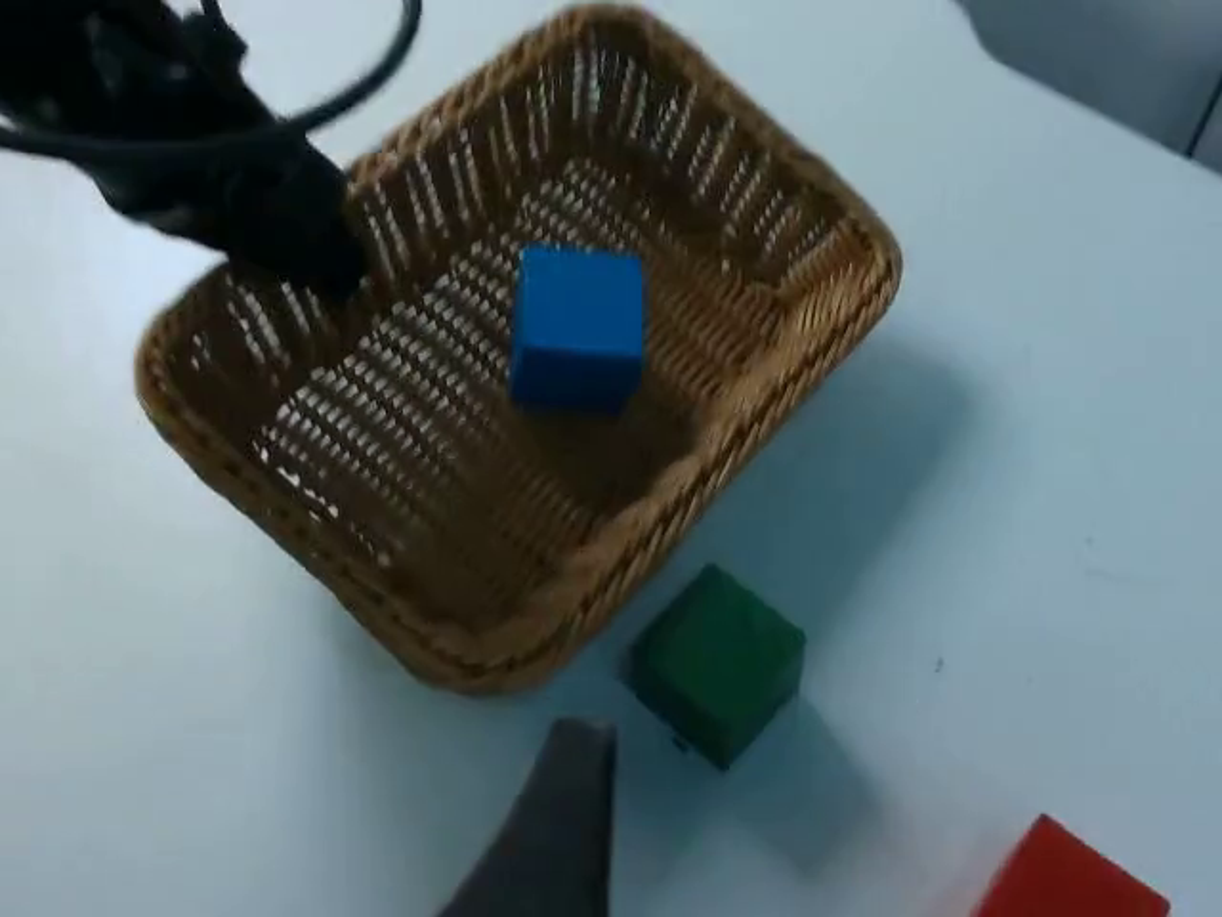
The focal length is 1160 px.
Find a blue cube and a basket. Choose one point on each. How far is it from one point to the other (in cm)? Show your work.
Blue cube: pixel (579, 325), depth ≈ 50.4 cm
Basket: pixel (860, 249), depth ≈ 52.1 cm
Offset in the image plane ≈ 13.0 cm
Depth offset = 52.1 - 50.4 = 1.7 cm
Straight-line distance = √(offset in the image plane² + depth offset²) = √(13.0² + 1.7²) = 13.1 cm
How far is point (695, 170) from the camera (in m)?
0.586
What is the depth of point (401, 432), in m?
0.544
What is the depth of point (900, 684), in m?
0.485
